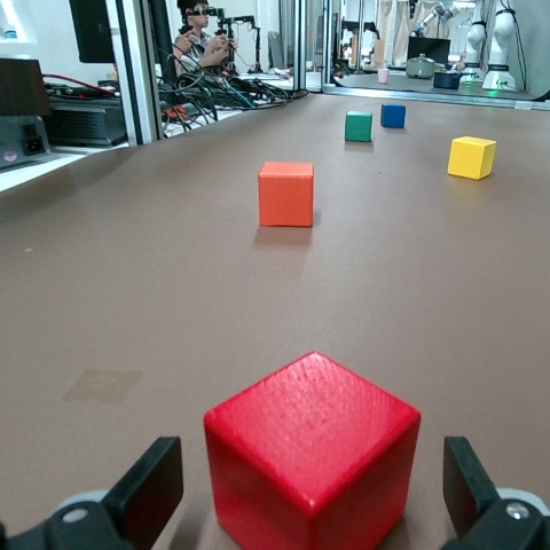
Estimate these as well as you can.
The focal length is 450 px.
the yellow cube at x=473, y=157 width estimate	0.06 meters
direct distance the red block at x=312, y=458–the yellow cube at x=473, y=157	0.57 meters
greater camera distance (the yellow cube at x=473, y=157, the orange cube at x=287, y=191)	the yellow cube
